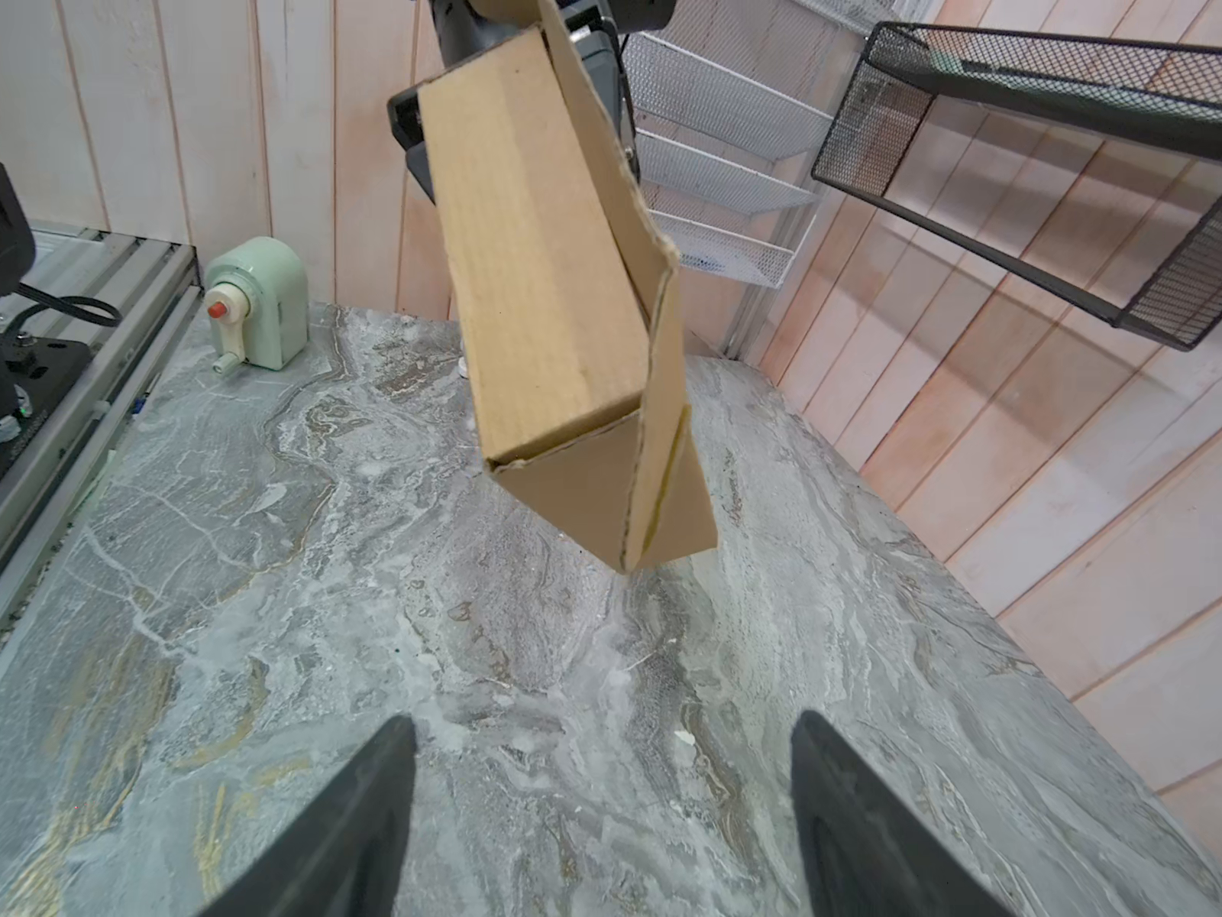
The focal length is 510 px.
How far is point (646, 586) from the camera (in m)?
0.391
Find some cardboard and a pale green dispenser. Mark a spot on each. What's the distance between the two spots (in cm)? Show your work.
Cardboard: pixel (563, 262), depth ≈ 13.5 cm
Pale green dispenser: pixel (257, 294), depth ≈ 41.1 cm
Gap in the image plane ≈ 27.8 cm
Depth gap = 41.1 - 13.5 = 27.6 cm
Total distance = sqrt(gap in the image plane^2 + depth gap^2) = sqrt(27.8^2 + 27.6^2) = 39.2 cm
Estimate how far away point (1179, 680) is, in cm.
40.1
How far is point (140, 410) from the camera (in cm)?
37.9
